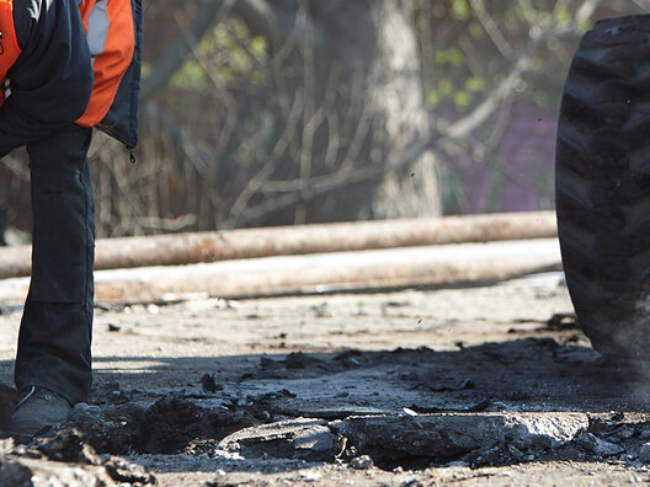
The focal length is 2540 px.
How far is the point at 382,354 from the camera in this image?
10540 millimetres

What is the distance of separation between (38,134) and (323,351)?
3.48 meters

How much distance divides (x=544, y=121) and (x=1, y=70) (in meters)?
21.5

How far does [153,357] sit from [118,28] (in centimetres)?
262

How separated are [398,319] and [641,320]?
15.0 feet

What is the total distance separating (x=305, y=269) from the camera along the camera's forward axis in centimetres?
1508

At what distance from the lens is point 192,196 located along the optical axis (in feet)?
65.6

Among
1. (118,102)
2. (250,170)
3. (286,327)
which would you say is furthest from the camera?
(250,170)

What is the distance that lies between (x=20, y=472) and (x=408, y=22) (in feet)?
55.3

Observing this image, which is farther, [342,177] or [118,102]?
[342,177]

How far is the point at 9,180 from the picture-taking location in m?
19.4

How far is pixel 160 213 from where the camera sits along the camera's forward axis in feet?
64.2

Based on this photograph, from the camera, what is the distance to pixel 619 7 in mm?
27211

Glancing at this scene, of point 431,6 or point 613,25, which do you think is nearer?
point 613,25

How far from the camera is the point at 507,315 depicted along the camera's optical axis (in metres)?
13.6

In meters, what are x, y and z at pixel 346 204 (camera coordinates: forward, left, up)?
(21.23, -0.18, 0.32)

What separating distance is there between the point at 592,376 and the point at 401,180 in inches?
480

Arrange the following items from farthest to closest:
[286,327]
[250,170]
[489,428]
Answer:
[250,170]
[286,327]
[489,428]

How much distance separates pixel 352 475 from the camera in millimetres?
6434

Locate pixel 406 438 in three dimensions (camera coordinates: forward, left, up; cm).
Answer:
(675, -22, -52)

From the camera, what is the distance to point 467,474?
6.40m

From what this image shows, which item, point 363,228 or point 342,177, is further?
point 342,177

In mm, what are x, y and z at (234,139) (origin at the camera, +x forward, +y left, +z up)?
(21121, 751, 864)
